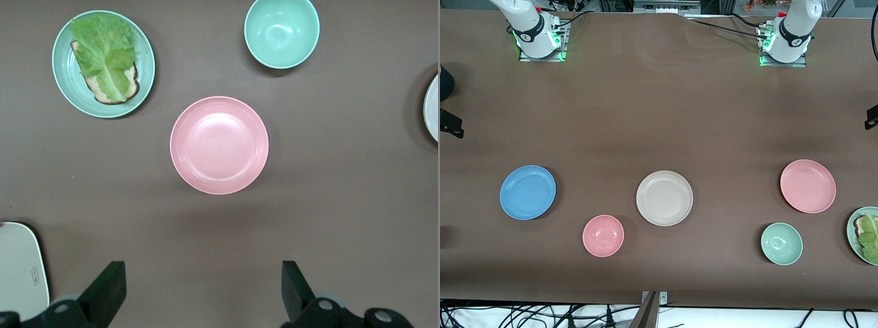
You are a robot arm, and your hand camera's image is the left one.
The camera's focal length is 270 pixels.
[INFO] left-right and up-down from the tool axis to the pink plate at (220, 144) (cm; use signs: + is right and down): [0.7, -7.5]
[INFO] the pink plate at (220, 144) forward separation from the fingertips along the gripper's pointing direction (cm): 39.4
